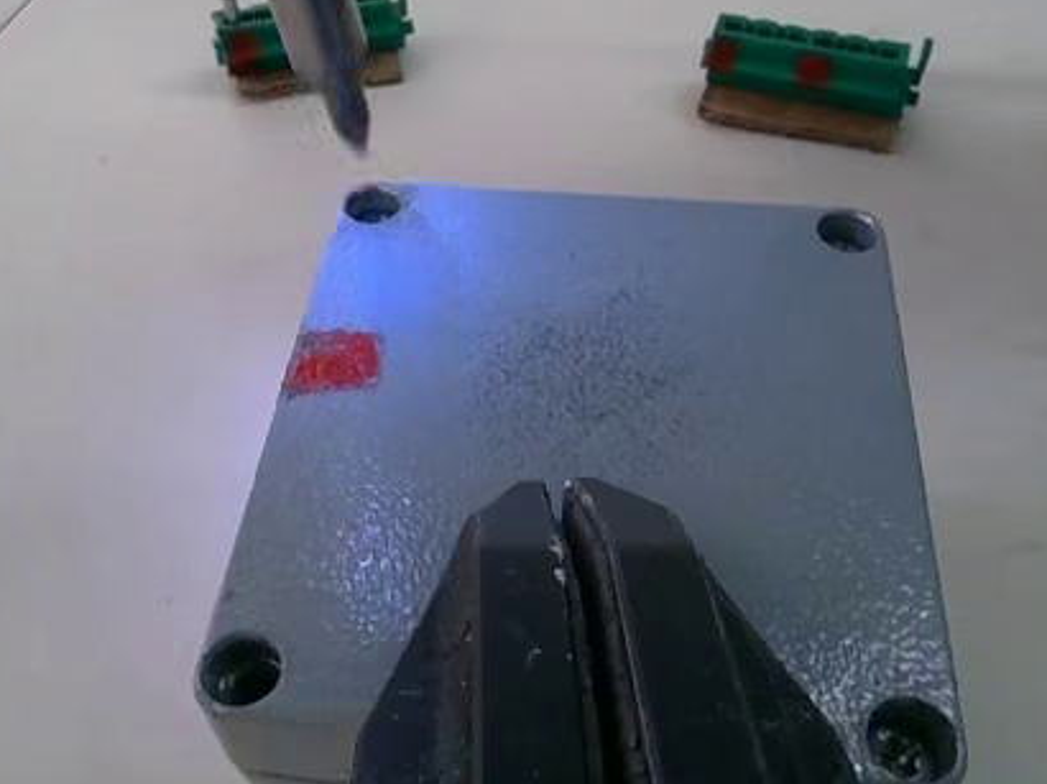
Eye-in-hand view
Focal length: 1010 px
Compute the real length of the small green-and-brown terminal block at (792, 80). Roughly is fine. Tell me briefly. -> The overall length of the small green-and-brown terminal block at (792, 80) works out to 2 in.
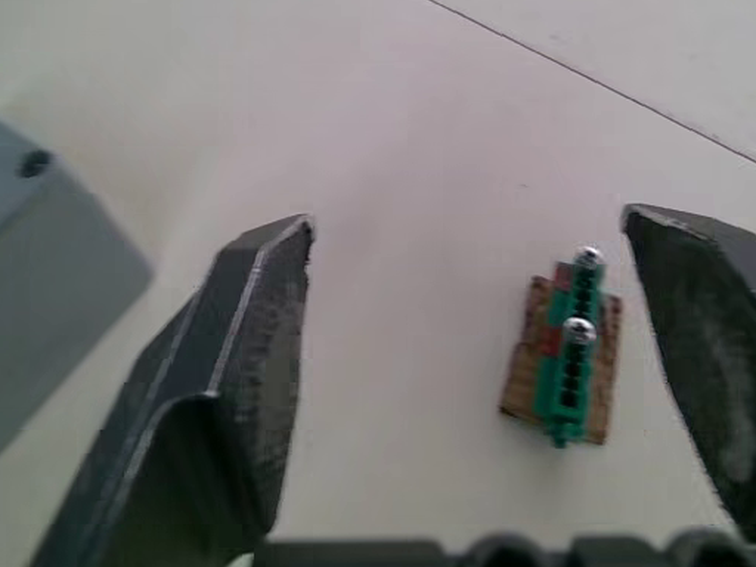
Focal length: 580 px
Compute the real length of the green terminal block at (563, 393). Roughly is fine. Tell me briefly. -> The overall length of the green terminal block at (563, 393) works out to 2 in.
